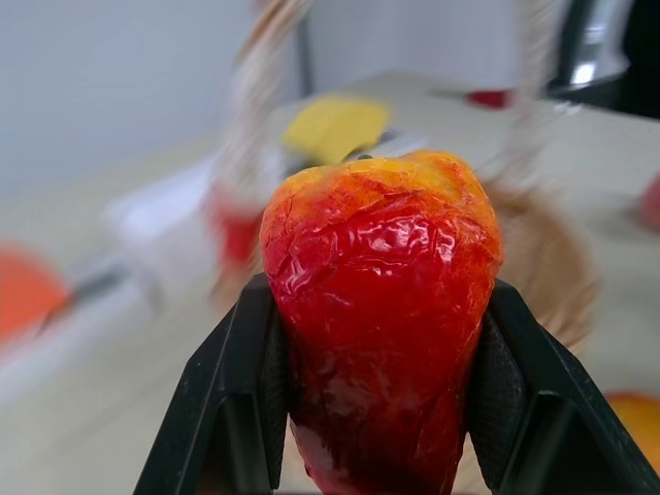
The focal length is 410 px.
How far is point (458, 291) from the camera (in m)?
0.07
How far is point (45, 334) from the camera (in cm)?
28.7
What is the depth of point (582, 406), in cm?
5.8
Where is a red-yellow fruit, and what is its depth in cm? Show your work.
Position in the image: (383, 310)
Endpoints: (289, 342), (481, 316)
Apparent size = √((481 - 289)² + (342 - 316)²) = 194 px
Real size ≈ 3.3 cm
Distance from the camera = focal length × real size / apparent size = 410 × 3.3 / 194 = 7.0 cm
